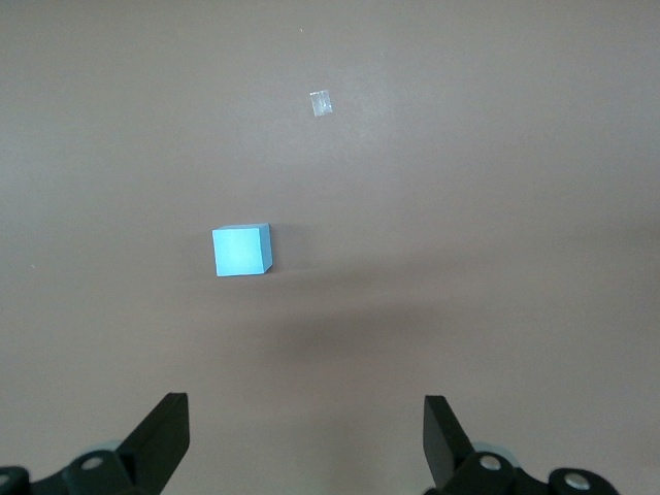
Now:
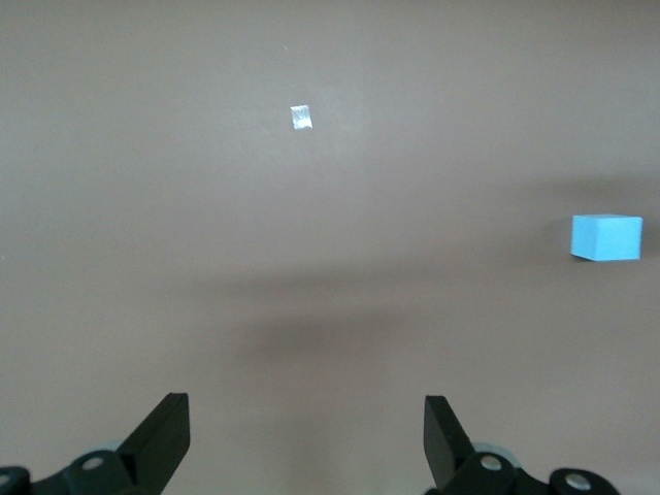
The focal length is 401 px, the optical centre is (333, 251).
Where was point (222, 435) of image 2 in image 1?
[255, 439]
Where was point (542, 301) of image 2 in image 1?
[595, 288]
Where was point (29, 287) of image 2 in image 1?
[58, 293]
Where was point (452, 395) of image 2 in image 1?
[497, 393]
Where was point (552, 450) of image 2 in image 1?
[613, 451]
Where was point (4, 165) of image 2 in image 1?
[28, 173]
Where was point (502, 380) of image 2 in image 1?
[552, 375]
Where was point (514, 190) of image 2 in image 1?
[557, 167]
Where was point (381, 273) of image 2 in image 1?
[414, 265]
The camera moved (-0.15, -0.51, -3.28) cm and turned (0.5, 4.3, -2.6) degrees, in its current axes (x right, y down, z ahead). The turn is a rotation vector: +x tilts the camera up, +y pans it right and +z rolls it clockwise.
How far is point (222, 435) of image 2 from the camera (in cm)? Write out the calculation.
Match in image 1: (255, 439)
Lens distortion: small
Corrected for the turn = (255, 439) rotated by (-0.5, -4.3, 2.6) degrees = (214, 442)
Parallax in x = 214 − 222 = -8 px, too small to triangulate
Estimated depth ≈ 63.6 cm
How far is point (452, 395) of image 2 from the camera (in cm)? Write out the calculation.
Match in image 1: (497, 393)
Lens distortion: small
Corrected for the turn = (497, 393) rotated by (-0.5, -4.3, 2.6) degrees = (457, 400)
Parallax in x = 457 − 452 = 5 px, too small to triangulate
Estimated depth ≈ 63.6 cm
